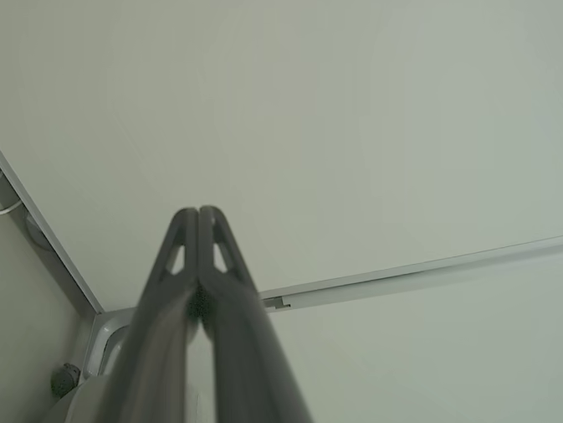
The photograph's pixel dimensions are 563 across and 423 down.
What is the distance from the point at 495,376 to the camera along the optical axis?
1.163 m

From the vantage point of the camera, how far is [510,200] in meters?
0.850

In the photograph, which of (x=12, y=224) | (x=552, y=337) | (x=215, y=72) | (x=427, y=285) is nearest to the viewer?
(x=215, y=72)

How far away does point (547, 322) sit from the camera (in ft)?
3.463

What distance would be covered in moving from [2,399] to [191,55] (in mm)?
671

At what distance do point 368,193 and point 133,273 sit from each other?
0.513 m

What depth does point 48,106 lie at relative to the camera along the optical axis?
617mm

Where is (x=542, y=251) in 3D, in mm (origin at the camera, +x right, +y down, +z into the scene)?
(523, 80, 922)

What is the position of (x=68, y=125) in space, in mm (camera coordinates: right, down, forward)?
(-361, -147, 642)

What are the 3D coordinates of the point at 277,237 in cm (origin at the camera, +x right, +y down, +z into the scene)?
(-1.0, 5.2, 84.4)

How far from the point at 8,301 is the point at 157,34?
56.8cm

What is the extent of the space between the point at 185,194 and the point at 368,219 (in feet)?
1.183

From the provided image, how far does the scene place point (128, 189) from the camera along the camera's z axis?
733mm

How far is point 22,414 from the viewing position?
0.692 metres

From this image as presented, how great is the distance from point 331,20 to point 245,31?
12.7cm

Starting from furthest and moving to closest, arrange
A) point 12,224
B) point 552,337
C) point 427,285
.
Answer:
point 552,337 > point 427,285 > point 12,224

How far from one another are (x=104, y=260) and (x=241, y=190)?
0.339 m

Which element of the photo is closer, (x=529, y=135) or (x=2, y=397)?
(x=2, y=397)

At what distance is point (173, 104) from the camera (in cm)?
64.8

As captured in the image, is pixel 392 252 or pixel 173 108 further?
pixel 392 252

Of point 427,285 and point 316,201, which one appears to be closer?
point 316,201

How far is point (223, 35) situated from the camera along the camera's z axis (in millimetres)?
596

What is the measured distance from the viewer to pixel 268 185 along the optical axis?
30.22 inches
